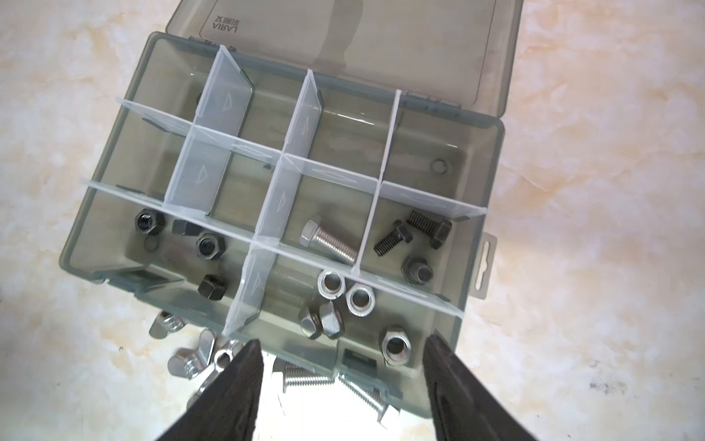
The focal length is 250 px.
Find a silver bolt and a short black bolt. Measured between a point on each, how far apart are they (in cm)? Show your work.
Silver bolt: pixel (317, 239), depth ≈ 20.7 cm
Short black bolt: pixel (400, 235), depth ≈ 20.4 cm
Difference in the image plane ≈ 6.9 cm
Depth difference = 20.7 − 20.4 = 0.3 cm
Straight-line distance = √(difference in the image plane² + depth difference²) = √(6.9² + 0.3²) = 6.9 cm
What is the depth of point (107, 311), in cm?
23.3
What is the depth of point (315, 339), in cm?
20.4
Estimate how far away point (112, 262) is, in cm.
22.5
